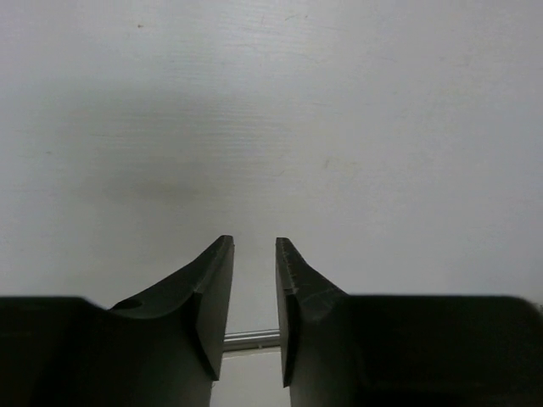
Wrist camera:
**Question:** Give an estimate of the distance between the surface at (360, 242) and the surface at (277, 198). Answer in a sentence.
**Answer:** Between the surface at (360, 242) and the surface at (277, 198), the distance is 10.6 cm.

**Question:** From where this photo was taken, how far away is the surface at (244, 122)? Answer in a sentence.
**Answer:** The range from the camera to the surface at (244, 122) is 25.3 cm.

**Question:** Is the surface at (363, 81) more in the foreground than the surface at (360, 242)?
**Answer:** yes

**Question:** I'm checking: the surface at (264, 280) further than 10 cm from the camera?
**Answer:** yes

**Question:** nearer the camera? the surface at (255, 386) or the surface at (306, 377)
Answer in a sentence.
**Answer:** Looking at the surface at (255, 386) and the surface at (306, 377), the camera sits closer to the surface at (306, 377).

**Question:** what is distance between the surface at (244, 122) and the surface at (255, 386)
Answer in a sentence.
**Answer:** Going straight from the surface at (244, 122) to the surface at (255, 386) covers 33.9 cm.

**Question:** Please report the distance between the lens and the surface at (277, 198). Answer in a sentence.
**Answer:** Judging by eye, the surface at (277, 198) is 29.2 cm from the camera.

